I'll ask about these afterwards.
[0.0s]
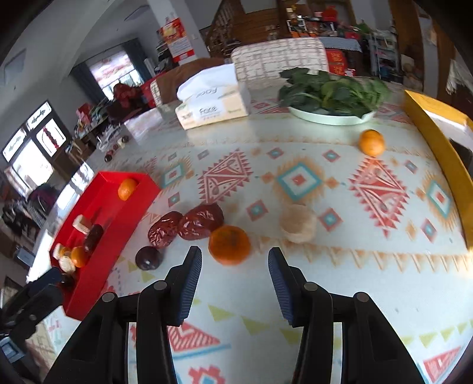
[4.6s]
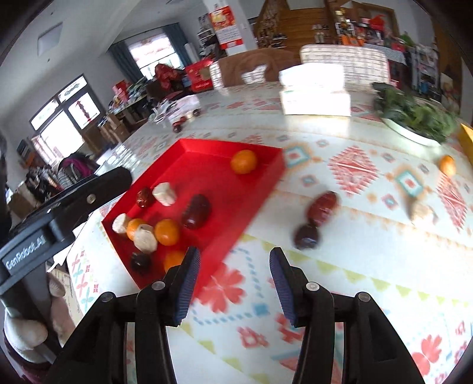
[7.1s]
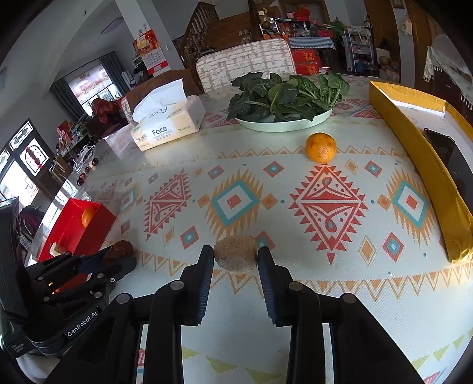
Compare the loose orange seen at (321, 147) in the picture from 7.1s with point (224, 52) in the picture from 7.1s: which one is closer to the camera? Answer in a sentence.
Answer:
Comparing how far the loose orange seen at (321, 147) in the picture from 7.1s and point (224, 52) in the picture from 7.1s are from the camera, the nearer is the loose orange seen at (321, 147) in the picture from 7.1s.
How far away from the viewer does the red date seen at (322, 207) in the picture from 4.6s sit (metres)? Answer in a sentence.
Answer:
The camera sees the red date seen at (322, 207) in the picture from 4.6s at a depth of 0.163 m.
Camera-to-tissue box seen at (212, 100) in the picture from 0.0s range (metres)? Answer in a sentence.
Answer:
From the lens, the tissue box seen at (212, 100) in the picture from 0.0s is about 0.294 m away.
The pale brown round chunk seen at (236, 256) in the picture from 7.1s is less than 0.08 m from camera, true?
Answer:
no
